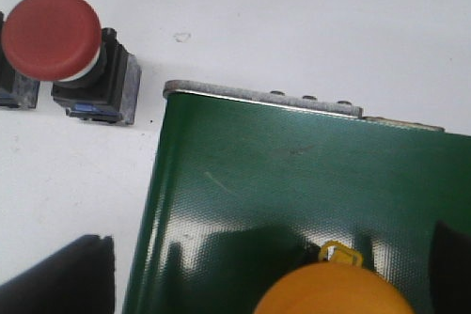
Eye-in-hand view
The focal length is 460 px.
Input: By how much should the gripper move forward to bring its tips level with the red button (centimetres)?
Output: Close to 9.3 cm.
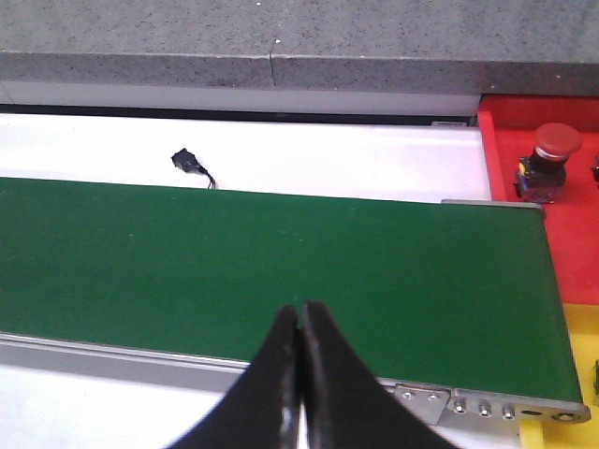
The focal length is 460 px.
Input: By how much should the gripper move forward to bring its tips level with the yellow tray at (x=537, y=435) (centimetres)?
Output: Close to 12.5 cm.
